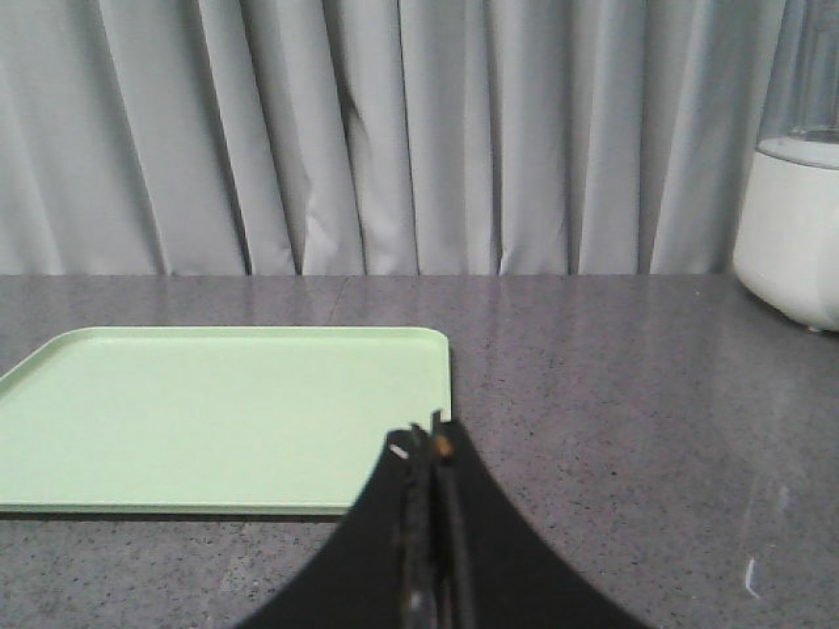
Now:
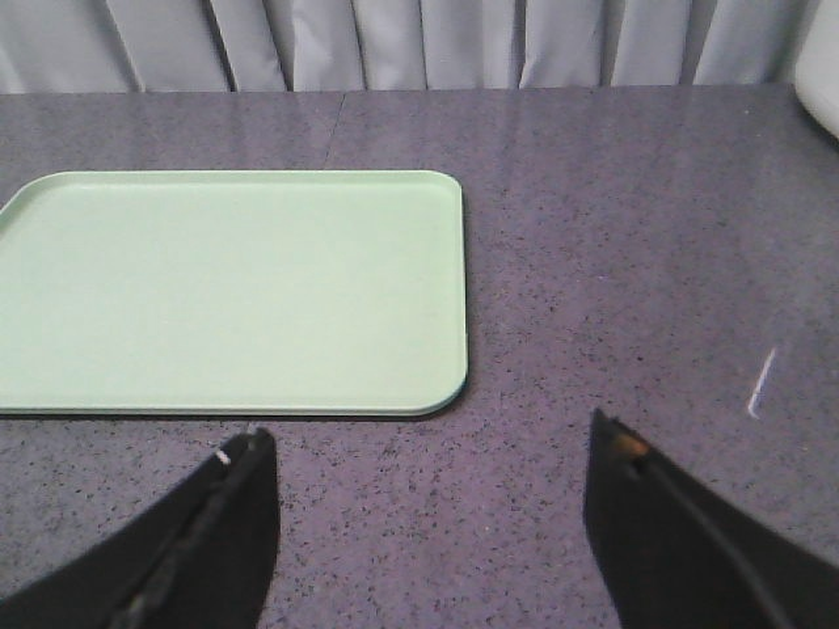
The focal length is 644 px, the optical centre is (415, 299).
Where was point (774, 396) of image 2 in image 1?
[740, 503]
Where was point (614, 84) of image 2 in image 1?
[581, 272]
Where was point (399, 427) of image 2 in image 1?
hidden
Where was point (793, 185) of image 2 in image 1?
[743, 345]
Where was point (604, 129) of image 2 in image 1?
[574, 303]
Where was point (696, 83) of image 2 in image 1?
[652, 272]
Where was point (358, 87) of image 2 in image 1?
[359, 272]
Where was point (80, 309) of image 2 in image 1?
[94, 431]
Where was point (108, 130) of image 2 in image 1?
[135, 301]
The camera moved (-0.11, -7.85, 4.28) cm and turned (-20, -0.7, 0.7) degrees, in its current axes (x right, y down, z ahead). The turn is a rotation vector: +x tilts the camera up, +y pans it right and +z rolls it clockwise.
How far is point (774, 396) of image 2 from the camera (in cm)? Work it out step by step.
Same point in image 1: (740, 503)
Lens distortion: small
Without the rotation = (740, 503) rotated by (20, 0.7, -0.7) degrees = (736, 268)
Shift in y = 268 − 396 = -128 px
Pixels from centre = 268 − 299 = -31 px
Depth = (focal length × move down − pixels from centre × move ahead) / shift = (644 × (-7.85) − (-31) × 4.28) / (-128) = (-5055.4 − (-132.68)) / (-128) = -4922.72 / (-128) = 38.5 cm
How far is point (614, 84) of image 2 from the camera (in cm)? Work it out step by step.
Same point in image 1: (581, 272)
Lens distortion: small
Without the rotation = (581, 272) rotated by (20, 0.7, -0.7) degrees = (602, 31)
Shift in y = 31 − 84 = -53 px
Pixels from centre = 31 − 299 = -268 px
Depth = (focal length × move down − pixels from centre × move ahead) / shift = (644 × (-7.85) − (-268) × 4.28) / (-53) = (-5055.4 − (-1147.04)) / (-53) = -3908.36 / (-53) = 73.7 cm
